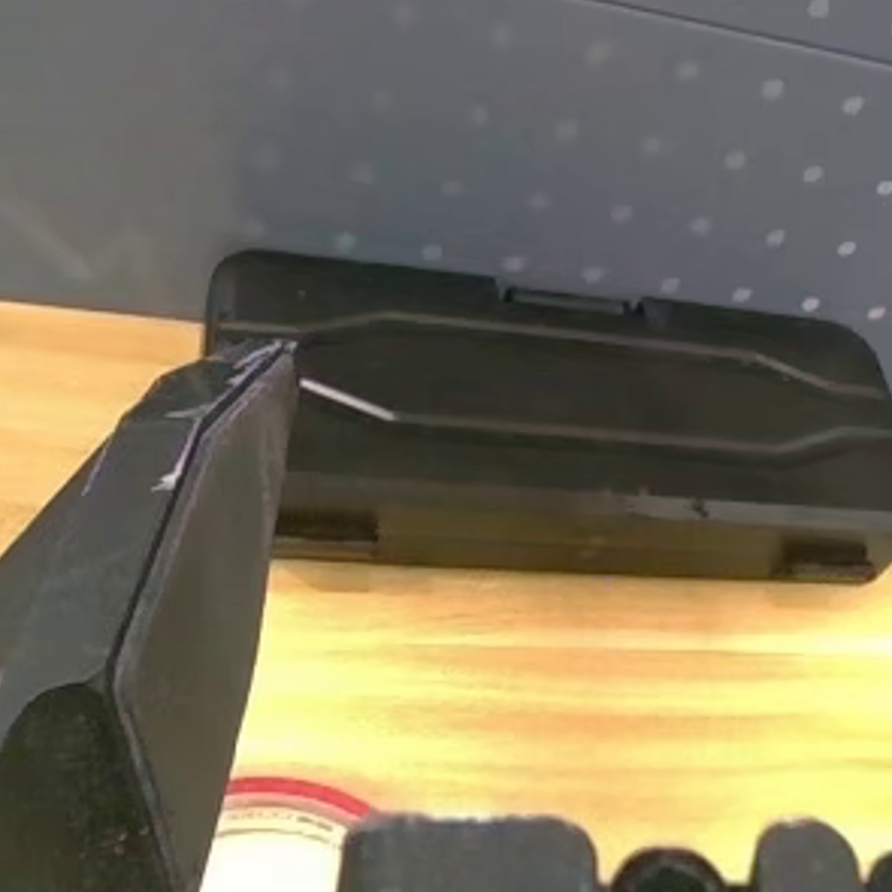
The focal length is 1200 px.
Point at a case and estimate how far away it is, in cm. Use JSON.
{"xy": [566, 452], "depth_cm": 30.5}
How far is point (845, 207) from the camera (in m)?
0.345
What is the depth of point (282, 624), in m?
0.288
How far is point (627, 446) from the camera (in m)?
0.312
